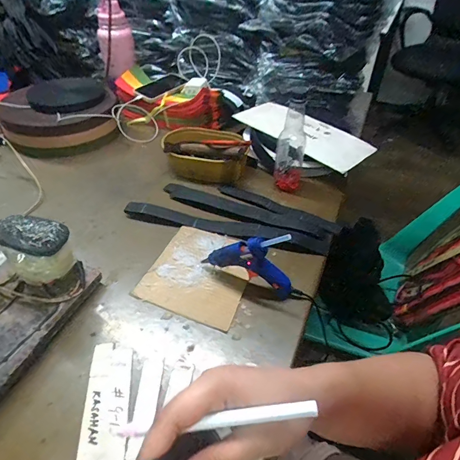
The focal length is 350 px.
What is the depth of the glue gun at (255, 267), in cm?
52.1
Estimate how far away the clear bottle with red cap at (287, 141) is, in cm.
71.7
